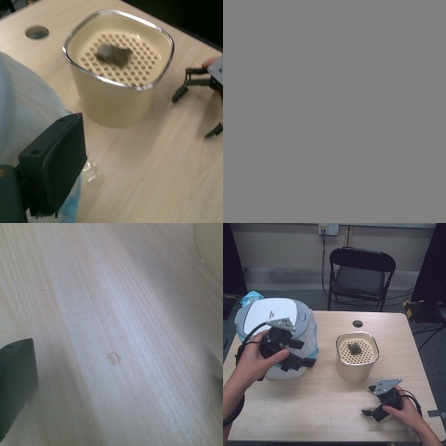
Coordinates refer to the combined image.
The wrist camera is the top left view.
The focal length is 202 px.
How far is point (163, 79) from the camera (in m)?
0.444
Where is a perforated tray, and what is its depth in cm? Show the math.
Location: (129, 56)
Opposite edges: (89, 115), (133, 16)
Apparent span = √((133 − 89)² + (115 − 16)²) = 108 px
True span ≈ 18.1 cm
Distance from the camera = focal length × true span ÷ apparent span = 202 × 18.1 ÷ 108 = 33.9 cm
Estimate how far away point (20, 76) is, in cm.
10.9
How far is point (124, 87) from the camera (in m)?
0.254
